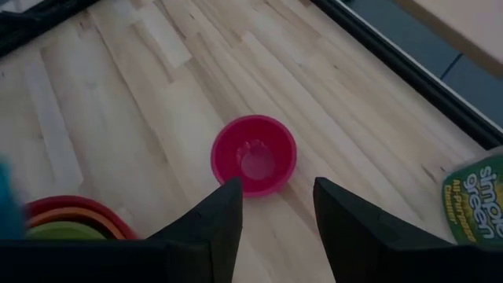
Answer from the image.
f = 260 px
Query: From the camera's view, to reach the green cleaner bottle near <475, 200>, which way must the pink bowl near <255, 156> travel horizontally?
A) left
B) right
Result: B)
Query: Regarding the picture, is the pink bowl near <255, 156> down or up from the green cleaner bottle near <475, 200>?
A) up
B) down
Result: A)
Query: would the gripper's fingertips end up beyond the pink bowl near <255, 156> after going 500 mm forward?
A) No
B) Yes
Result: B)
